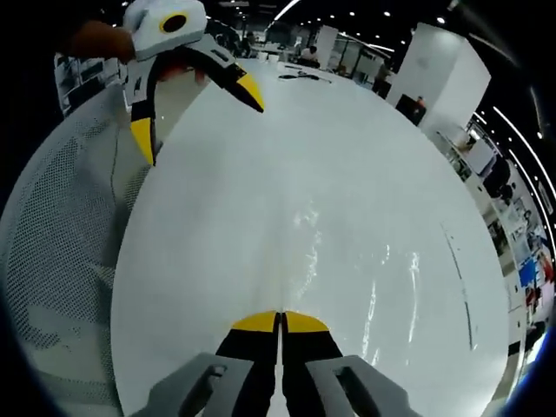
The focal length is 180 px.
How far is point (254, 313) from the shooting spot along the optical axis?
0.518ft

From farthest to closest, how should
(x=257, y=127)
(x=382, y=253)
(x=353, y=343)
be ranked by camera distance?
(x=257, y=127), (x=382, y=253), (x=353, y=343)

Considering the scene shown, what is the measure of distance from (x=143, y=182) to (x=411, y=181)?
0.55m

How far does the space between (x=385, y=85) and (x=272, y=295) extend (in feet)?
12.03

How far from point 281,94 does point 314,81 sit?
459 millimetres

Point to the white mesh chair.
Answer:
[62,253]

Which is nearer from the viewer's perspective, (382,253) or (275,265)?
(275,265)

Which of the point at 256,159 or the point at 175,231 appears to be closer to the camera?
the point at 175,231

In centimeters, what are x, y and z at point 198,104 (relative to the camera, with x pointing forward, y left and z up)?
(36.2, 20.2, 30.3)

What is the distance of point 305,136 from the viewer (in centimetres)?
34.1

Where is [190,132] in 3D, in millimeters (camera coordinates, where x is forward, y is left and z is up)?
(288, 166, 174)

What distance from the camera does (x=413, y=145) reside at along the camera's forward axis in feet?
1.76

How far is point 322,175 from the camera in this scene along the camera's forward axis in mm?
282

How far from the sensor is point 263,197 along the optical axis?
0.764 ft

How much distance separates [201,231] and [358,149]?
14.23 inches

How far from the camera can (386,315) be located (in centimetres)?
17.5

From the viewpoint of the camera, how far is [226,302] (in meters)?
0.16

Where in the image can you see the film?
(347,277)

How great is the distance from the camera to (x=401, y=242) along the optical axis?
0.24 m
